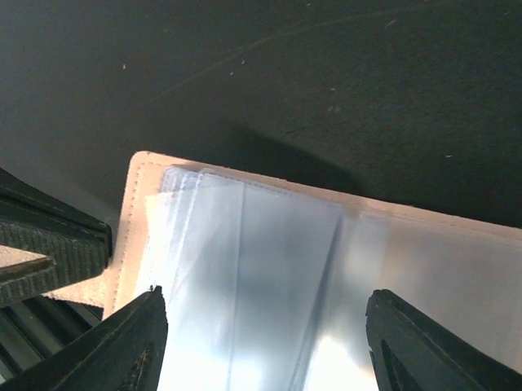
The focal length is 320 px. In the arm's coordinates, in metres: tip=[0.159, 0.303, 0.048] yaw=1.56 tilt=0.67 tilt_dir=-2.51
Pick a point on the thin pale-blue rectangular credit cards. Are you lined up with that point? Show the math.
Thin pale-blue rectangular credit cards: at (245, 269)
Going straight down, the gripper lands at: (300, 288)
Gap right in the image: about -0.019 m
Gap up in the image: about 0.007 m
Image right, in the arm's axes = (cos(yaw), sin(yaw)) = (cos(1.56), sin(1.56)) = (0.011, 1.000)
Image up, in the arm's axes = (-sin(yaw), cos(yaw)) = (-1.000, 0.011)
Move = gap right * image right + gap up * image up = -0.019 * (0.011, 1.000) + 0.007 * (-1.000, 0.011) = (-0.007, -0.019) m
Goal = tip + move = (0.159, 0.303) + (-0.007, -0.019) = (0.152, 0.284) m
Length of the move = sqrt((-0.007)^2 + (-0.019)^2) = 0.02025 m
Lined up (within 0.02 m)? 0.02025 >= 0.02, so no
